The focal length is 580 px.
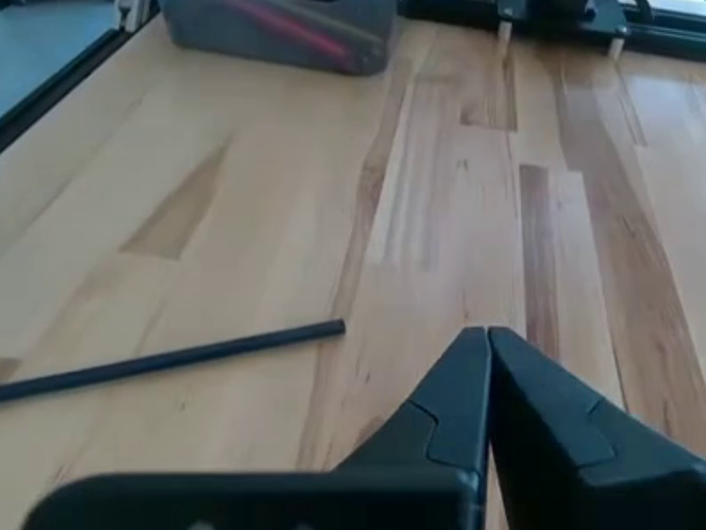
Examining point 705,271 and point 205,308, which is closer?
point 205,308

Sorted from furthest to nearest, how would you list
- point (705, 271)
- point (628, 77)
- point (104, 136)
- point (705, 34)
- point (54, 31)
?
point (54, 31), point (705, 34), point (628, 77), point (104, 136), point (705, 271)

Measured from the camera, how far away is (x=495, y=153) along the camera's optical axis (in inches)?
15.39

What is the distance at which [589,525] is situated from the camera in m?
0.05

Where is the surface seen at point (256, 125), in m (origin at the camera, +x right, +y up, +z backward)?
(-0.064, 0.096, -0.405)

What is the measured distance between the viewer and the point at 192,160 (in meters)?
0.37

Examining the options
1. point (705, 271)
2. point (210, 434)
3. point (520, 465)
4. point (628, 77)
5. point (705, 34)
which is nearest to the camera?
point (520, 465)

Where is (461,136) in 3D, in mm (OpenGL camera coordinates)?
(78, 93, -406)

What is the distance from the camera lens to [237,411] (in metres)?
0.25

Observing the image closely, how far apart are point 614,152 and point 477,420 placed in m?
0.39

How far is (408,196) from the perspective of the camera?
1.163ft

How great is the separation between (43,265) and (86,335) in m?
0.05

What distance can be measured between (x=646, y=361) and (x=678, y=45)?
1.294ft

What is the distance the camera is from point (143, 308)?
28.9 centimetres

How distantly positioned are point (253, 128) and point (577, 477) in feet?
1.23

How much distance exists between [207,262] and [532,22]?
385 mm

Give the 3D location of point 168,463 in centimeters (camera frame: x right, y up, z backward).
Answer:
(-7.0, -7.6, -23.5)

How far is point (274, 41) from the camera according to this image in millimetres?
452

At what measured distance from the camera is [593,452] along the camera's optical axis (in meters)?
0.06

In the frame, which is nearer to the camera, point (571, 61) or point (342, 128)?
point (342, 128)

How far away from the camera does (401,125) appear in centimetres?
41.2

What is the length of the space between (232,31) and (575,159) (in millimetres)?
278

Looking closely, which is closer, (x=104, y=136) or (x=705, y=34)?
(x=104, y=136)
